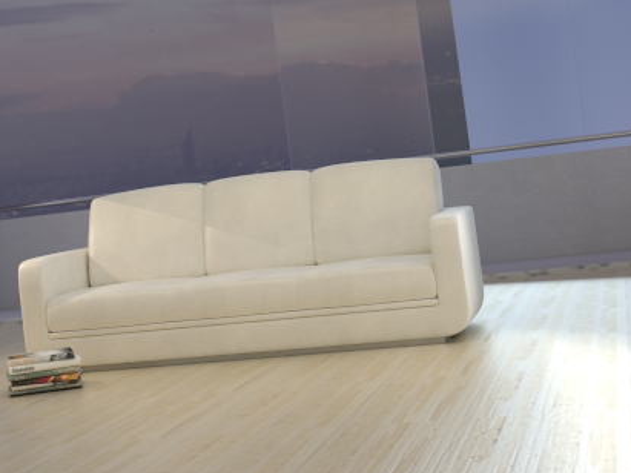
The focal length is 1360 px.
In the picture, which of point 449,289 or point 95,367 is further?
point 95,367

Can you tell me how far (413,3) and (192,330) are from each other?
146 inches

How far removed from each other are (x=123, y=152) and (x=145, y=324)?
830 centimetres

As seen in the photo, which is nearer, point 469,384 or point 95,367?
point 469,384

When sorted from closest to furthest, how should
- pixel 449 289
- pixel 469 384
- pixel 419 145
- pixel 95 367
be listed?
pixel 469 384 < pixel 449 289 < pixel 95 367 < pixel 419 145

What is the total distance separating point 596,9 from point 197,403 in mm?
4920

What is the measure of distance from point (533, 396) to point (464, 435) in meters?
0.60

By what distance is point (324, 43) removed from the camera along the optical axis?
31.0 ft

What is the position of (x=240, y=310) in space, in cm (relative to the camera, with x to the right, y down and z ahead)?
(-35, 34, 641)

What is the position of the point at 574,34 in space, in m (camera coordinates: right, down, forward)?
(1.70, -1.34, 9.11)

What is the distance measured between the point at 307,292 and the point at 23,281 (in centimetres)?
143

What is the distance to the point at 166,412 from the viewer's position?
513cm

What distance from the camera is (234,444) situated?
4.34 meters

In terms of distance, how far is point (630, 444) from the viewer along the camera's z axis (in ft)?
12.4

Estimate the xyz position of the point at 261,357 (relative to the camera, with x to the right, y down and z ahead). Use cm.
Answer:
(-25, 56, 644)

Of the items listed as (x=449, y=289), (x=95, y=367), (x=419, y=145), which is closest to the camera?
(x=449, y=289)

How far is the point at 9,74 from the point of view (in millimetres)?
14046

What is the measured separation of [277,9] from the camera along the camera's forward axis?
952 cm

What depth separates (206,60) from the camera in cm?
1510

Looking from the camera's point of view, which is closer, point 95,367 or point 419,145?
point 95,367

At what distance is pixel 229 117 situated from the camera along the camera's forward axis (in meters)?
15.2

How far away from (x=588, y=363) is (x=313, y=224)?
2.03m

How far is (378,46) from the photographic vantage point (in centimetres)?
938
